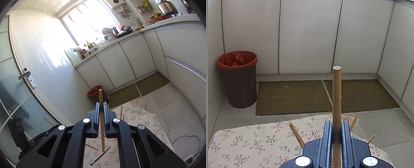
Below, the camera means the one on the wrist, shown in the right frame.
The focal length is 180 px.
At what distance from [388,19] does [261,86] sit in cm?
107.9

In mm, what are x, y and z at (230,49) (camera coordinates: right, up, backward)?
(-572, 234, -1167)

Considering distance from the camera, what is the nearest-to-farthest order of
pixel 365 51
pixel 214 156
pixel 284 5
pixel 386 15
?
1. pixel 214 156
2. pixel 284 5
3. pixel 386 15
4. pixel 365 51

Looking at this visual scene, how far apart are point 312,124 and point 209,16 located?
79.2 cm

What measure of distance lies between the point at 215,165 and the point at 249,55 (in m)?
0.786

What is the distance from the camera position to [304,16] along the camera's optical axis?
3.699 ft

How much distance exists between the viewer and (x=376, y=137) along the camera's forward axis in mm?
957

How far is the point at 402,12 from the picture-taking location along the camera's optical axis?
1.055 metres

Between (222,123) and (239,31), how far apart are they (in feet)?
1.940

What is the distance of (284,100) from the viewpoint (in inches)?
47.42

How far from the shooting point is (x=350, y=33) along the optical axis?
48.51 inches

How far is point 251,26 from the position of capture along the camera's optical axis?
1107 mm

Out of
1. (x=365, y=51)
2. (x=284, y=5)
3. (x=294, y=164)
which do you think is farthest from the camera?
(x=365, y=51)

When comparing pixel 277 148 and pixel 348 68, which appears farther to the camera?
pixel 348 68

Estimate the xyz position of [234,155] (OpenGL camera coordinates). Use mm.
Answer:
(-254, -226, -518)

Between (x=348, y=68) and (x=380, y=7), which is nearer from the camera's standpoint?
(x=380, y=7)

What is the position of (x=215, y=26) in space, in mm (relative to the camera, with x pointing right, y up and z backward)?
(-595, 338, -953)

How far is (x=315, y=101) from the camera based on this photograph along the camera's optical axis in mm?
1216

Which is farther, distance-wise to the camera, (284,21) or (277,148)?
(284,21)

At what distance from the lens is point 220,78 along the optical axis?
1085mm

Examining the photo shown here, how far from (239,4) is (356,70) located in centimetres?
100.6

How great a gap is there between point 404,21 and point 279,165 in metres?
1.113

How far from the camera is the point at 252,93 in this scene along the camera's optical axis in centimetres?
110.4
